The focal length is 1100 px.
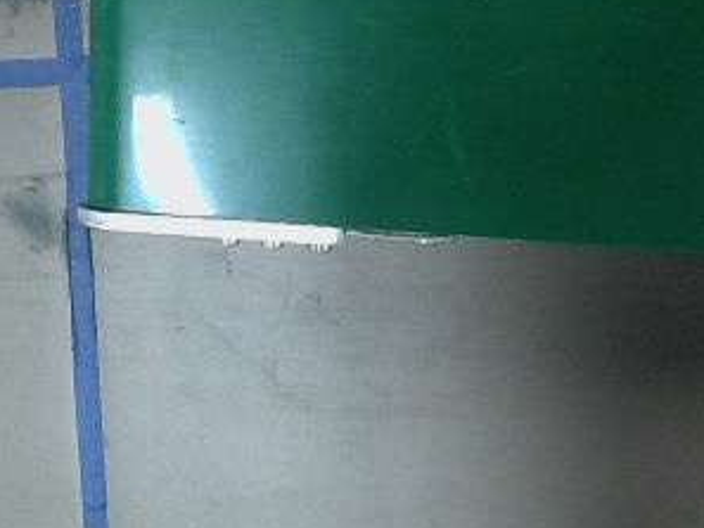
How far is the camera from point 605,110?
32.5cm

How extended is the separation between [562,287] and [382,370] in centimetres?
7.2

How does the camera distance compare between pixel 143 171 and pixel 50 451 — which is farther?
pixel 50 451

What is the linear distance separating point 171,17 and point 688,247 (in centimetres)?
16.5

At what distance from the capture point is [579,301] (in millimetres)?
406

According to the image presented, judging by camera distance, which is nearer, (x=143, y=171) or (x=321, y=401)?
(x=143, y=171)

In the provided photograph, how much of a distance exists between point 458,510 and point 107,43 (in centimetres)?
22.2

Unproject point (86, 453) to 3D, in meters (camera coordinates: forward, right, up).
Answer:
(0.427, -0.105, -0.075)

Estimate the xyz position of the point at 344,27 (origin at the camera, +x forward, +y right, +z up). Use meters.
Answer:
(0.321, -0.002, 0.069)

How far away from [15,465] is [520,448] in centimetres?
19.8

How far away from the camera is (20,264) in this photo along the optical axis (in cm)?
41.0

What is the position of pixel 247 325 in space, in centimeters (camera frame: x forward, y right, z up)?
(41.2, -3.9, -2.3)

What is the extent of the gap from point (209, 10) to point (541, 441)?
0.673 ft

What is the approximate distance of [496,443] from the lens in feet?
1.38

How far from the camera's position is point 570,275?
0.40 metres

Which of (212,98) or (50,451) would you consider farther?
(50,451)

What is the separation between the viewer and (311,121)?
0.33 metres

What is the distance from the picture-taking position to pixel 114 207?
0.33m

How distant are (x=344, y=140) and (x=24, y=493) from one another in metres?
0.21

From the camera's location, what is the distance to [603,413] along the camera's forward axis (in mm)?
415

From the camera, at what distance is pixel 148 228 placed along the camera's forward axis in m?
0.33
